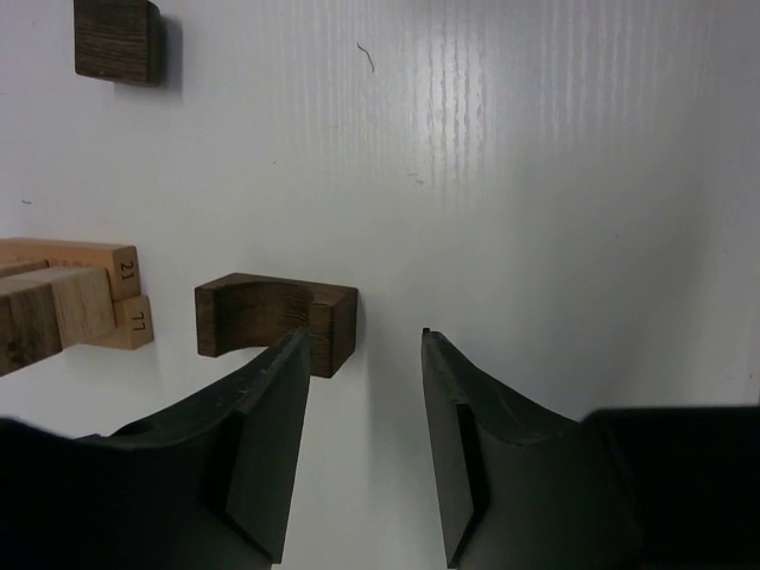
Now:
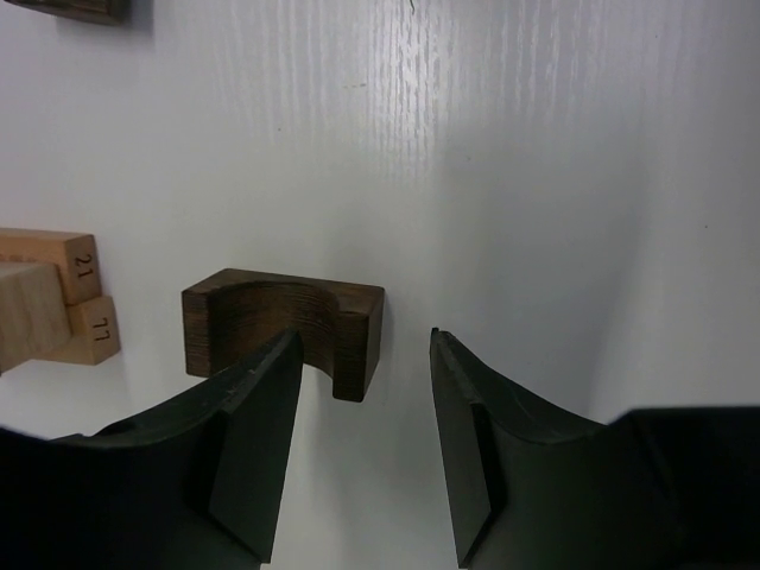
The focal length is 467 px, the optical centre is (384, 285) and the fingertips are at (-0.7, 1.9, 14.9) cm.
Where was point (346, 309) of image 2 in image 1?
[317, 302]
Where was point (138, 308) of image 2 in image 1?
[167, 305]
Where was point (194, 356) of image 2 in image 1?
[203, 339]
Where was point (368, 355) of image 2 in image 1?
[337, 340]
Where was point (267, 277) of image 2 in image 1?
[264, 279]
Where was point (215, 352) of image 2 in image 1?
[219, 336]
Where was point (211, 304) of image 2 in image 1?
[217, 298]
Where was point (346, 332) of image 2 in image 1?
[316, 320]
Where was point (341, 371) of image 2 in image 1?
[314, 352]
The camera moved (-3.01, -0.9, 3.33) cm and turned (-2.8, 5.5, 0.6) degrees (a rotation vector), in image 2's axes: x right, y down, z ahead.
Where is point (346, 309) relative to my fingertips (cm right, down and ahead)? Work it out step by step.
Match in image 1: (317, 302)
Lens distortion: small
Without the rotation = (317, 302) rotated by (2.8, -5.5, -0.6) degrees = (271, 280)
Shift in x = 271 − 346 = -75 px
Pixels from centre = 271 − 384 = -113 px
Depth = (focal length × move right − pixels from centre × move ahead) / shift = (467 × (-3.01) − (-113) × 3.33) / (-75) = (-1405.67 − (-376.29)) / (-75) = -1029.38 / (-75) = 13.7 cm
Right of the camera = (x − centre x) × depth / focal length = (346 − 384) × 13.7 / 467 = -1.1 cm
Down from the camera = (y − centre y) × depth / focal length = (309 − 285) × 13.7 / 467 = 0.7 cm
From the fingertips = (right, down, depth) − fingertips = (-1.1, 0.7, 13.7) − (-0.7, 1.9, 14.9) = (-0.4, -1.2, -1.2) cm
Would the fingertips close on that exact spot? maybe
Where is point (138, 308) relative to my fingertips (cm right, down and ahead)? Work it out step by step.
Match in image 1: (167, 305)
Lens distortion: small
Without the rotation = (167, 305) rotated by (2.8, -5.5, -0.6) degrees = (110, 285)
Shift in x = 110 − 138 = -28 px
Pixels from centre = 110 − 384 = -274 px
Depth = (focal length × move right − pixels from centre × move ahead) / shift = (467 × (-3.01) − (-274) × 3.33) / (-28) = (-1405.67 − (-912.42)) / (-28) = -493.25 / (-28) = 17.6 cm
Right of the camera = (x − centre x) × depth / focal length = (138 − 384) × 17.6 / 467 = -9.3 cm
Down from the camera = (y − centre y) × depth / focal length = (308 − 285) × 17.6 / 467 = 0.9 cm
From the fingertips = (right, down, depth) − fingertips = (-9.3, 0.9, 17.6) − (-0.7, 1.9, 14.9) = (-8.6, -1.0, 2.7) cm
Would the fingertips close on that exact spot? no
